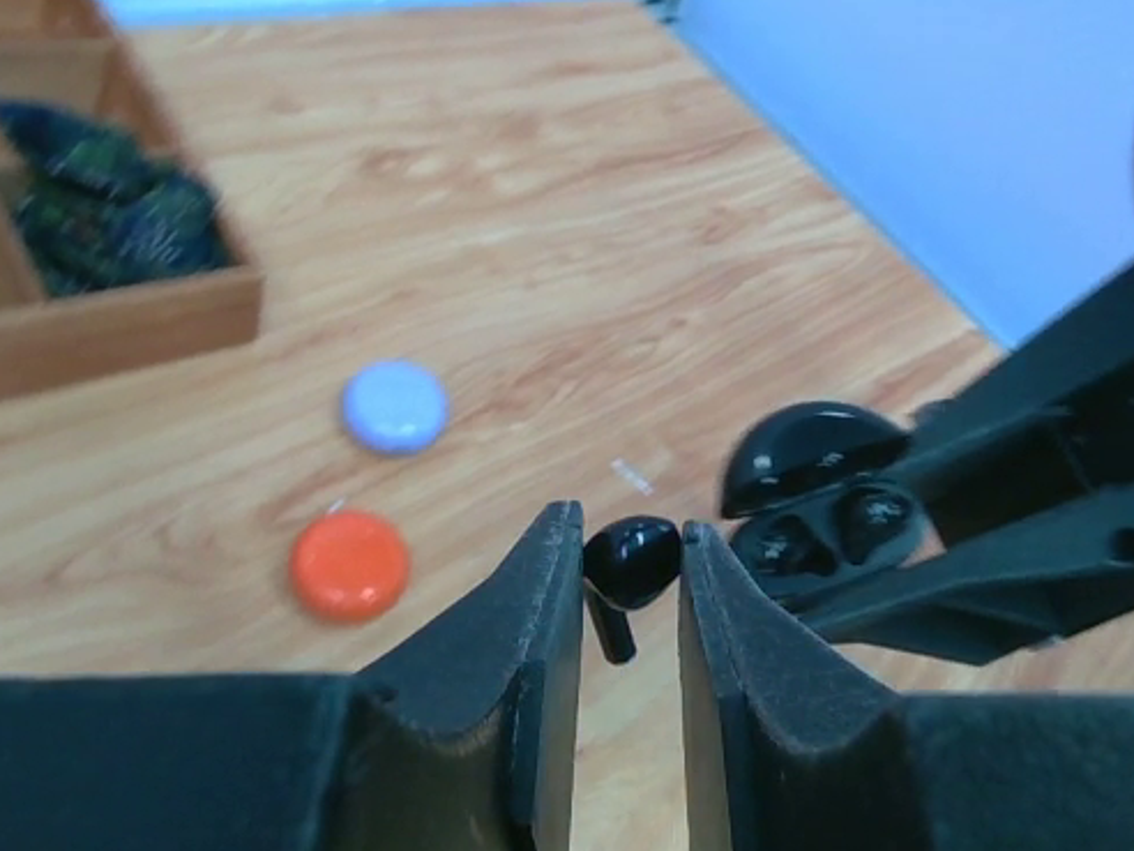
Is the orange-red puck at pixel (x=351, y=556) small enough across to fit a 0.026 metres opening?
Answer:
nope
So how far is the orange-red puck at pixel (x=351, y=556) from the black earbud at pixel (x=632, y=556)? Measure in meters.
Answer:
0.265
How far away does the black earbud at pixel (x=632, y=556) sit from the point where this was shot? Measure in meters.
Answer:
0.140
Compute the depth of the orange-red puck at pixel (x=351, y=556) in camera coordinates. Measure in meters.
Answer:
0.375
